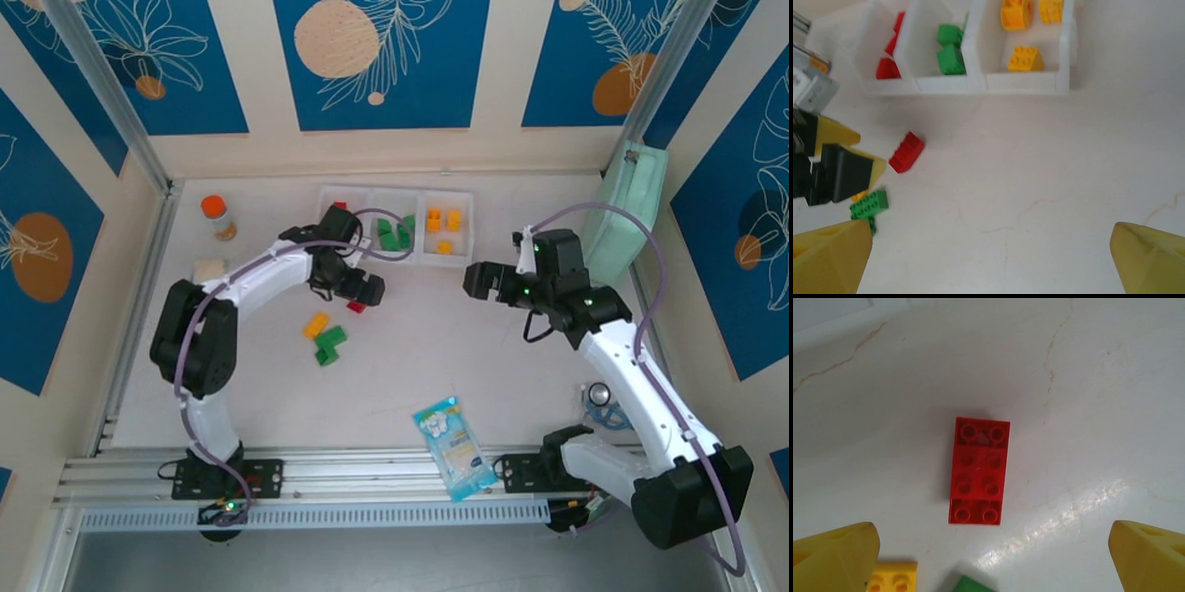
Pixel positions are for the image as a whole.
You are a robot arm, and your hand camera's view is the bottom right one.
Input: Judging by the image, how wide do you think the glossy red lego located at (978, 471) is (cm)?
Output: Something like 3.1 cm.
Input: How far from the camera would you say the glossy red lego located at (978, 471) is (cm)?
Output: Its depth is about 14.2 cm.
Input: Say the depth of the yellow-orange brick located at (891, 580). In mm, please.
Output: Roughly 150 mm.
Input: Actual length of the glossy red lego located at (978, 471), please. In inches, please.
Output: It comes to about 2.5 in.
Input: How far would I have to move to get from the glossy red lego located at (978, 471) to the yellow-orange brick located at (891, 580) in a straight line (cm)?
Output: My estimate is 9.0 cm.
